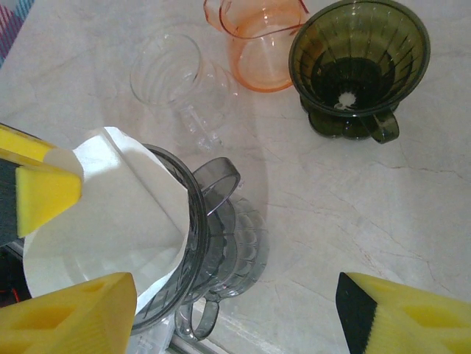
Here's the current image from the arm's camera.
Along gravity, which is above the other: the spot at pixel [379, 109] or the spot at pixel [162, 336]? The spot at pixel [379, 109]
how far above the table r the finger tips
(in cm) 21.3 centimeters
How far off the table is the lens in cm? 30.7 centimeters
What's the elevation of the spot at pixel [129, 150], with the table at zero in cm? 18.4 centimeters
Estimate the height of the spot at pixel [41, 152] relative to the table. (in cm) 17.0 centimeters
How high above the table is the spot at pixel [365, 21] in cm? 7.0 centimeters
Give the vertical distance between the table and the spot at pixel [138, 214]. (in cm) 17.6 centimeters
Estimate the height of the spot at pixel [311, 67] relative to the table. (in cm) 5.5 centimeters
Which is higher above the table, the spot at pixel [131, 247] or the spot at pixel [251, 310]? The spot at pixel [131, 247]
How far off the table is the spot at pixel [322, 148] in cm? 0.0 centimeters
